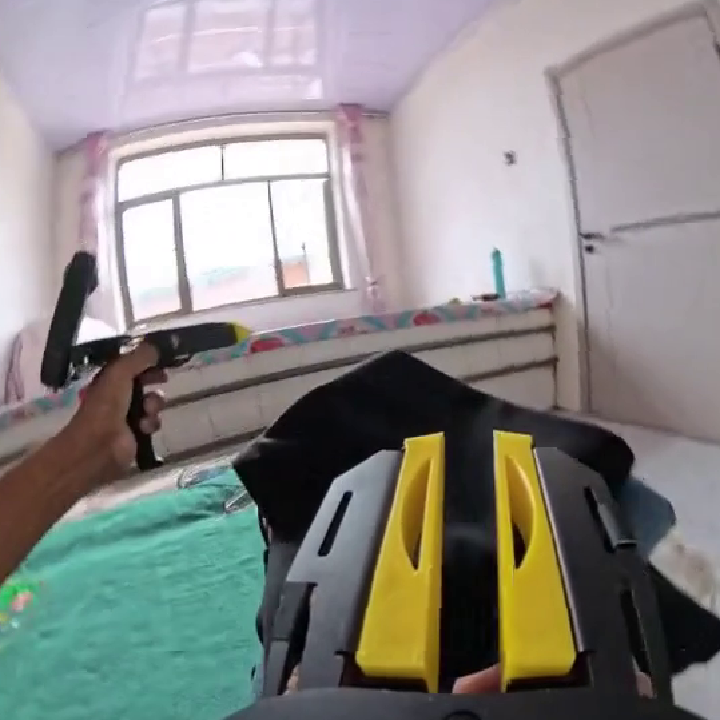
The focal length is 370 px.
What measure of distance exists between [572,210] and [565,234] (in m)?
0.159

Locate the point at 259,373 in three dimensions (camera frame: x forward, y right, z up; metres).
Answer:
(1.732, -0.455, -0.048)

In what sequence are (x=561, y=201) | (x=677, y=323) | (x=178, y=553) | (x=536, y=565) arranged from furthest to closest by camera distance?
(x=561, y=201) → (x=677, y=323) → (x=178, y=553) → (x=536, y=565)

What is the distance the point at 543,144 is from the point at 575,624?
2666 mm

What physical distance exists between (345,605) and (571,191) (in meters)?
2.401

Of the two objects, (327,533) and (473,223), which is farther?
(473,223)

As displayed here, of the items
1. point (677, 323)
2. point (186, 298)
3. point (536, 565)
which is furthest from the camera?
point (186, 298)

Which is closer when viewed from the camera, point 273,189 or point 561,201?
point 561,201

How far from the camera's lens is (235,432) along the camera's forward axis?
1702mm

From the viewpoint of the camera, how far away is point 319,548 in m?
0.079

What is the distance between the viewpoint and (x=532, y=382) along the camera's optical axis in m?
2.198

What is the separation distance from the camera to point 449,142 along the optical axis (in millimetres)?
2952

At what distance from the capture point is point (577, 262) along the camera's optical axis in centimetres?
192.8

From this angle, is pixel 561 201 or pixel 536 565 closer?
pixel 536 565

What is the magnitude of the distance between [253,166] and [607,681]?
4.443 meters

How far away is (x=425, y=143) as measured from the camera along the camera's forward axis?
3.292 metres

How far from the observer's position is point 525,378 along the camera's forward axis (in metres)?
2.184

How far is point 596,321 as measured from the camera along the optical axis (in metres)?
1.863

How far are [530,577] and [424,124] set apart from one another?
395.4 centimetres

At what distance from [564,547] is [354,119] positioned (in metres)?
4.444

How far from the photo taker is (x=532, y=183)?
7.192 feet

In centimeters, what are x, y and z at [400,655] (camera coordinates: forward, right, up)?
(5.2, 0.4, -5.0)

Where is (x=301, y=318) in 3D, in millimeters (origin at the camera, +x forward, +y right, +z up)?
(3865, -591, 417)
